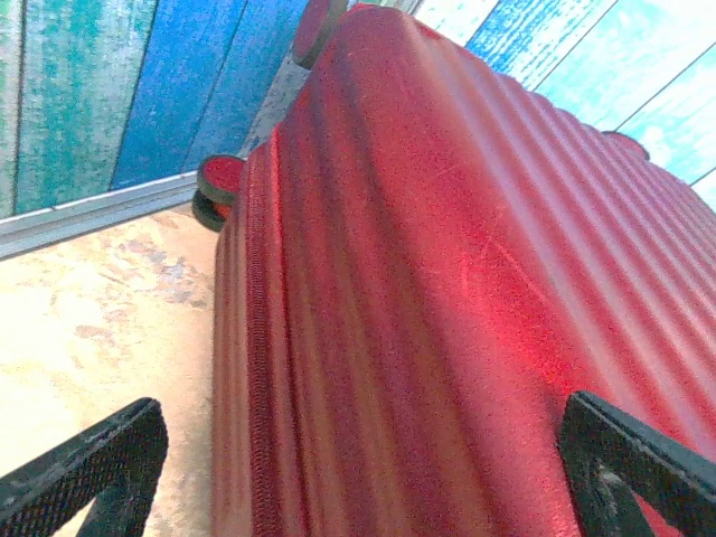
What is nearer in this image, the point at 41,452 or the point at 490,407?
the point at 490,407

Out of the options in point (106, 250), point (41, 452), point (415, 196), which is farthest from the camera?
point (106, 250)

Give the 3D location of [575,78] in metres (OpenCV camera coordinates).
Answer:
(0.234, -0.207, 0.470)

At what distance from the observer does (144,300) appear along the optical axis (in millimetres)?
325

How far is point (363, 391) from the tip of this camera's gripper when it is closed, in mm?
34

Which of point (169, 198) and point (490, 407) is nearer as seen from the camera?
point (490, 407)

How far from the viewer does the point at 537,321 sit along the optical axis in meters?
0.12

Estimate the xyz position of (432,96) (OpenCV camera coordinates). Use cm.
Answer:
(2.9, -6.9, 17.6)

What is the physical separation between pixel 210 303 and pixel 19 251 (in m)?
0.14

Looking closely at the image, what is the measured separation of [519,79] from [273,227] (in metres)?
0.41

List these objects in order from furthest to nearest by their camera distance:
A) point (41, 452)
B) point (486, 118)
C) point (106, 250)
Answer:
1. point (106, 250)
2. point (41, 452)
3. point (486, 118)

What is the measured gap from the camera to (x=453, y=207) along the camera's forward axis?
13.8cm

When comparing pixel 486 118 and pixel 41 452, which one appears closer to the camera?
pixel 486 118

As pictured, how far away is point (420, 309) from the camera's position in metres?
0.12

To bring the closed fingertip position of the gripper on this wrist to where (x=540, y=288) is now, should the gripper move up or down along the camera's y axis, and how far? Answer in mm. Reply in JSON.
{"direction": "up", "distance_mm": 28}

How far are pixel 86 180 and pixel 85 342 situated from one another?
0.564 ft

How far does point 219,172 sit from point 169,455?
0.22 meters

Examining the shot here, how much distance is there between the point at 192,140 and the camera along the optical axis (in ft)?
1.47

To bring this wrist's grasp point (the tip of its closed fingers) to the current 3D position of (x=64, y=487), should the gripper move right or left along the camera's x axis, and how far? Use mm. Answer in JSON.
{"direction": "left", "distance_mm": 45}

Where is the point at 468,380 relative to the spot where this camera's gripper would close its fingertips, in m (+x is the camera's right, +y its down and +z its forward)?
(0.025, -0.006, 0.009)

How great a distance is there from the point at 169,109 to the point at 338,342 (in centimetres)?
33.8

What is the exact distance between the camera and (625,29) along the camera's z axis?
1.422 ft

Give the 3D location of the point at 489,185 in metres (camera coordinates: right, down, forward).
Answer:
(0.043, -0.028, 0.147)

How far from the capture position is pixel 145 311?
32.0 cm

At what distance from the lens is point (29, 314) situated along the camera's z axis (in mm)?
278

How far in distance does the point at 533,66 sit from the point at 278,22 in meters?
0.28

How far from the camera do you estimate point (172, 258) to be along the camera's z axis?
1.176ft
